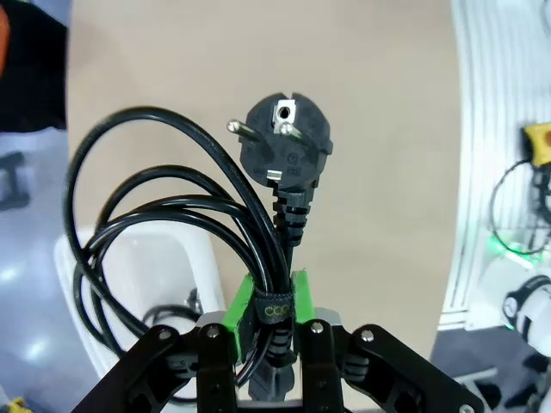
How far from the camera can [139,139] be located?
413 mm

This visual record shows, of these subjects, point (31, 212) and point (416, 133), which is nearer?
point (416, 133)

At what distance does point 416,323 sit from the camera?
1.468ft

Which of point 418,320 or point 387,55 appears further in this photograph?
point 418,320

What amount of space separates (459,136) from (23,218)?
211.2cm

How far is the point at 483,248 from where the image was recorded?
557mm

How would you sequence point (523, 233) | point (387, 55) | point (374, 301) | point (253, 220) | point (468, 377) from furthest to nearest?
point (468, 377)
point (523, 233)
point (374, 301)
point (387, 55)
point (253, 220)

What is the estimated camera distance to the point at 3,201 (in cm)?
125.9

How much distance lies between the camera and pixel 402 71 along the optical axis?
1.195 feet

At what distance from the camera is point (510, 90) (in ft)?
1.558

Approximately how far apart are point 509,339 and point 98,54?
2196mm

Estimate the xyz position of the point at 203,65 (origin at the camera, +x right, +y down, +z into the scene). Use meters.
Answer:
(-0.095, -0.198, 0.382)

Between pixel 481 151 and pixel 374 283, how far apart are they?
35.3 centimetres

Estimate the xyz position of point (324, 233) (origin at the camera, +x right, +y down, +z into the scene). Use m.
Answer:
(0.068, 0.028, 0.424)

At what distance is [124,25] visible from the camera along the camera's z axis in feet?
1.220

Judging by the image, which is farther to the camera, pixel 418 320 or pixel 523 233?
pixel 523 233

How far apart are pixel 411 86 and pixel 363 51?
0.259ft

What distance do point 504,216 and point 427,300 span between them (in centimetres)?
30.0

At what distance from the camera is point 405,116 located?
14.90 inches

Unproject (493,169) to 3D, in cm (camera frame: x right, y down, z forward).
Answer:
(44.3, -8.9, 51.8)

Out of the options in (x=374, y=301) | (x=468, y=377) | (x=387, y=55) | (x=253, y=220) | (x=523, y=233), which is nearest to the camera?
(x=253, y=220)

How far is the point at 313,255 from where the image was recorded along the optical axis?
0.432 m

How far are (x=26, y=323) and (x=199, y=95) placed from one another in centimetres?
239.2
